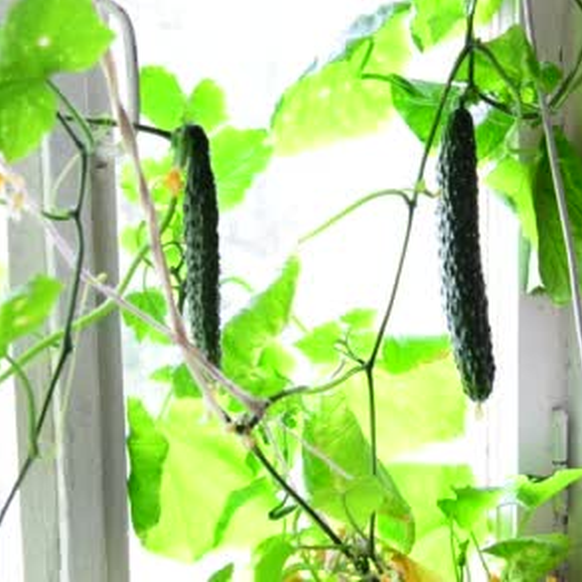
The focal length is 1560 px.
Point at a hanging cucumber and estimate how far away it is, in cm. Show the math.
Position in the image: (465, 257)
Endpoints: (453, 114), (473, 400)
Size in the image = √((473 − 453)² + (400 − 114)²) = 287 px
True size ≈ 18.2 cm
Distance = focal length × true size ÷ size in the image = 1560 × 18.2 ÷ 287 = 98.9 cm
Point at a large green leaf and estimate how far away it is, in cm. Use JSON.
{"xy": [30, 68], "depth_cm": 79.9}
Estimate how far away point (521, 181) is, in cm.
113.4
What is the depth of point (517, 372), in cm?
125.6
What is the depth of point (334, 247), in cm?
122.6
